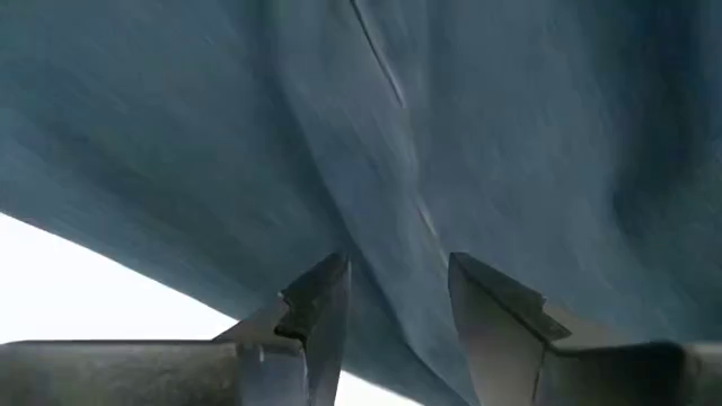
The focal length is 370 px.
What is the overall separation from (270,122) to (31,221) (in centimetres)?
8.3

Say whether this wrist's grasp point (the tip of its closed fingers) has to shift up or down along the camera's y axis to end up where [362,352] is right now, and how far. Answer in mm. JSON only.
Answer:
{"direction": "down", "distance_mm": 47}

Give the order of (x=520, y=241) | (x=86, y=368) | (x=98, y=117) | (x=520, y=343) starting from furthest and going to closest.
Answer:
(x=520, y=241), (x=98, y=117), (x=520, y=343), (x=86, y=368)

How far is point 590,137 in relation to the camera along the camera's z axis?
164 mm

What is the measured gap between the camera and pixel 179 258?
13.3cm

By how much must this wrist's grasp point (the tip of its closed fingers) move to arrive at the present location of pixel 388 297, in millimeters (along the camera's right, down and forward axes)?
(1, 22, 50)

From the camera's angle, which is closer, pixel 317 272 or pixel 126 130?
pixel 317 272

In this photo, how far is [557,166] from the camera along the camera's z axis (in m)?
0.165

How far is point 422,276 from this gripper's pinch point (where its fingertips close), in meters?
0.057

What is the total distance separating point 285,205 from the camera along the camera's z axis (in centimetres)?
14.1

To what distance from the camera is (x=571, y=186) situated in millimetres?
169

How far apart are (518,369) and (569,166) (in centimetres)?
12.8

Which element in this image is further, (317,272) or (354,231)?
(354,231)

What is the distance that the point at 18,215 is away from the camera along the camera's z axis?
11.5cm

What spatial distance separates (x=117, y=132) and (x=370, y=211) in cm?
9.4

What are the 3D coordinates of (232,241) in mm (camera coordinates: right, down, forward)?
(-49, 14, 138)

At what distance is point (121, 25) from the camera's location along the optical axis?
113mm

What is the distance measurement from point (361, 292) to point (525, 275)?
0.269 feet

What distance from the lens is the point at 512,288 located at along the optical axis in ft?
0.259

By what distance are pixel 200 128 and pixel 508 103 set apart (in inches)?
4.79

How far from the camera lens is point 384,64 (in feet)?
0.450

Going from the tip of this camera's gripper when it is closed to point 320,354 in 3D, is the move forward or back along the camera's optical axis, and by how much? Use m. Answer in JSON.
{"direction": "back", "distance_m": 0.037}

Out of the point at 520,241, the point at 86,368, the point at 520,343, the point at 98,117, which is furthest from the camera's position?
the point at 520,241

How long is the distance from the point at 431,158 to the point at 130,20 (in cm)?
11.6

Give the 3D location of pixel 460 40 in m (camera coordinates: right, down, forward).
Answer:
(0.038, -0.064, 0.141)

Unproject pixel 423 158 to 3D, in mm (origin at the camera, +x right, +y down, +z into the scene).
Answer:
(26, -19, 152)

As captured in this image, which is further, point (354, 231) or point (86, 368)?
point (354, 231)
